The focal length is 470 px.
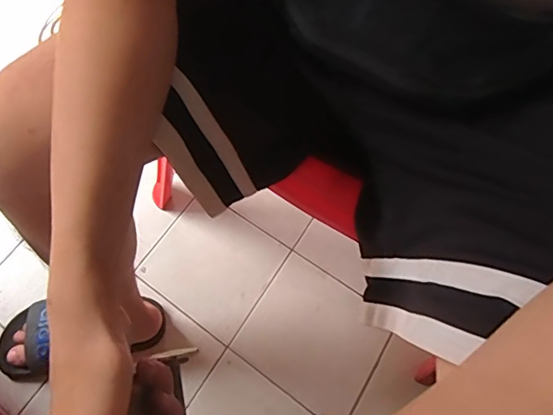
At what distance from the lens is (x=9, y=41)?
40.00 inches

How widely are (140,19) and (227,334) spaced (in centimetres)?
59.3

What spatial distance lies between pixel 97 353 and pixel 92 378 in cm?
1.2

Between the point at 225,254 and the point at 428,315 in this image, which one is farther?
the point at 225,254

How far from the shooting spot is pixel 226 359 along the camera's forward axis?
0.776m

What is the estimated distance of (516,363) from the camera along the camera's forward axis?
0.835 feet

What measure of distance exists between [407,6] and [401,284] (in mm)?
219

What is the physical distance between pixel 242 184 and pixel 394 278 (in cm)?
15.8

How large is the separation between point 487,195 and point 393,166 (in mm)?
71

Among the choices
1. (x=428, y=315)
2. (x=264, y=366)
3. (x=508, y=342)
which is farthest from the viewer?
(x=264, y=366)

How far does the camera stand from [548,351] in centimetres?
25.7

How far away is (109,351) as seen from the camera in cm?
23.7

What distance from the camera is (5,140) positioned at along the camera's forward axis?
1.016 ft

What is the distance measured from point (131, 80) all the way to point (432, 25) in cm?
20.4

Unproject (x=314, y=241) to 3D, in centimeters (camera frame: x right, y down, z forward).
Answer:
(5.7, 5.4, 86.4)

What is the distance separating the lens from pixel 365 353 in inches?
31.93

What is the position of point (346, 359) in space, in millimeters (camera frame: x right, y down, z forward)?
(98, 230, 807)

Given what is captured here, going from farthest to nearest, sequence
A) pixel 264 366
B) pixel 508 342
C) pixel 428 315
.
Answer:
pixel 264 366
pixel 428 315
pixel 508 342

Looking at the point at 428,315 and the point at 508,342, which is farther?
the point at 428,315

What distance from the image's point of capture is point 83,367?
9.01 inches

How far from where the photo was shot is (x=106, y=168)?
275mm

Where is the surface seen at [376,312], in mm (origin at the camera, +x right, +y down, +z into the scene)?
(82, 89, 456)
